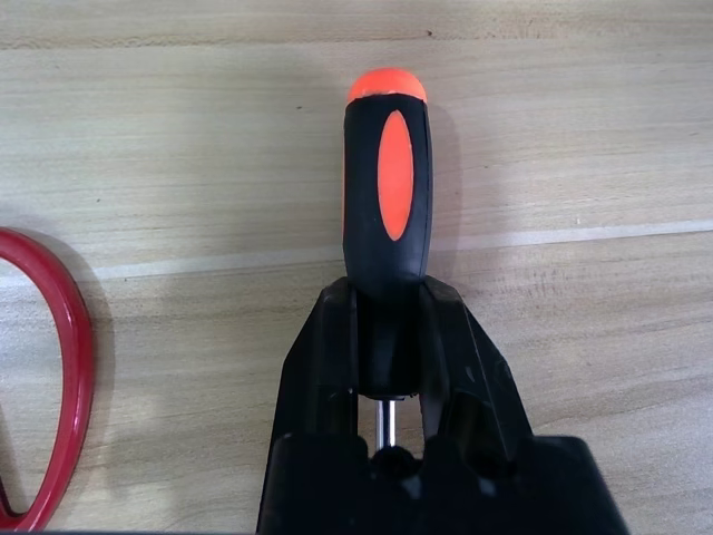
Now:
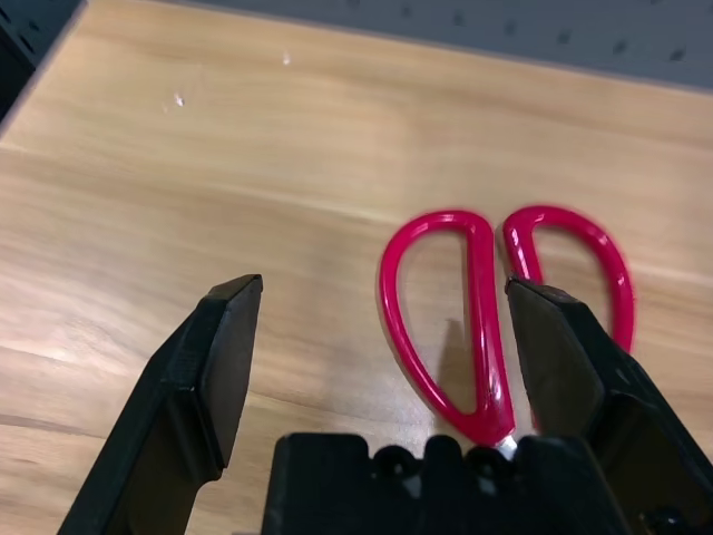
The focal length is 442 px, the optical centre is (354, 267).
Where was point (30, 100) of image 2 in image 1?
out of view
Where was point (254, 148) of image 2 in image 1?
out of view
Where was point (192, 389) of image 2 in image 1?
on the gripper
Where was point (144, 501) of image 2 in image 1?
on the gripper
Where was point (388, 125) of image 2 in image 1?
out of view
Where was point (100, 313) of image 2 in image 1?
out of view
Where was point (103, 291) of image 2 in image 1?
out of view
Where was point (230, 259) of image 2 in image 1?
out of view
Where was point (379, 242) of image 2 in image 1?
out of view
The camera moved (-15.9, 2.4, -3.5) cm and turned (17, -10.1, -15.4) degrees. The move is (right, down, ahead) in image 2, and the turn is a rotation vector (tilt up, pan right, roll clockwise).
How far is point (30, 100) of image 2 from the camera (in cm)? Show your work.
Match in image 1: out of view, so can't triangulate
Depth ≈ 19.4 cm
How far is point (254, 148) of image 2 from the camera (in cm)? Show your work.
Match in image 1: out of view, so can't triangulate
Depth ≈ 18.2 cm
